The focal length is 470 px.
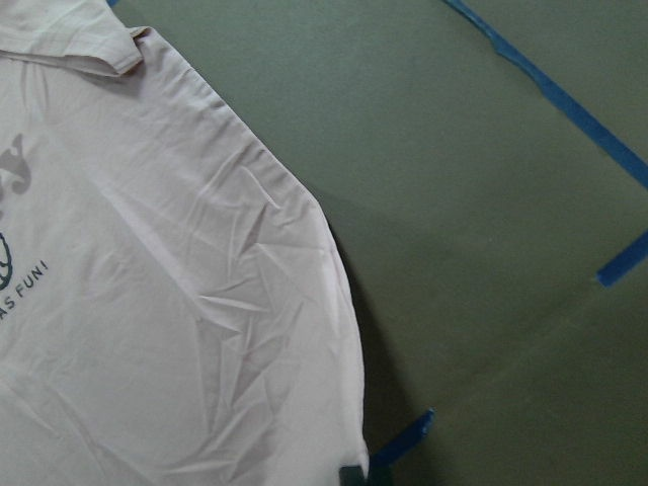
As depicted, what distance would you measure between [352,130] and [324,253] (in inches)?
3.38

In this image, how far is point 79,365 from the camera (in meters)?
0.338

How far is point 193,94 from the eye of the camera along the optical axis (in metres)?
0.350

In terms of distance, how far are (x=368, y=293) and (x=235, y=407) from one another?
0.376ft

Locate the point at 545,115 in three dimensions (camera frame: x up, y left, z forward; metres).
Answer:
(0.076, -0.133, 0.284)

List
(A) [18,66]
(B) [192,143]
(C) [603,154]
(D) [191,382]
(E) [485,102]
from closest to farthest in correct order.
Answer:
(C) [603,154] < (E) [485,102] < (D) [191,382] < (B) [192,143] < (A) [18,66]

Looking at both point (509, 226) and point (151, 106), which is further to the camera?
point (151, 106)

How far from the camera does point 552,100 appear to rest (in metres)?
0.284

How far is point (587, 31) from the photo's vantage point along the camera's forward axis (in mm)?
284

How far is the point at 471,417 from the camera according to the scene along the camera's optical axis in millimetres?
269

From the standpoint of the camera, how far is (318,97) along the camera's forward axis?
12.77 inches

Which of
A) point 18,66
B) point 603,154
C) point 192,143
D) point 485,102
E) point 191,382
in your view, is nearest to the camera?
point 603,154

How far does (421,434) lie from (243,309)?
0.136m

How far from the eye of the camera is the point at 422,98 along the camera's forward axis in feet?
1.001

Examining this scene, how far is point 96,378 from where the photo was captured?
33.3 centimetres

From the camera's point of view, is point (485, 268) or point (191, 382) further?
point (191, 382)

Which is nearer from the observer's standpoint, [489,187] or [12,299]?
[489,187]

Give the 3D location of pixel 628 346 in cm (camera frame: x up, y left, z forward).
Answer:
(-5.7, -16.5, 25.4)

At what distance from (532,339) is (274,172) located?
0.193m

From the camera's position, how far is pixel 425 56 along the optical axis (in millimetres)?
309

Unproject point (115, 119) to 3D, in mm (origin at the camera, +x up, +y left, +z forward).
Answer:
(94, 163, 363)

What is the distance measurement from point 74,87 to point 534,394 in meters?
0.401

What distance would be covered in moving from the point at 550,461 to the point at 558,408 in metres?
0.029
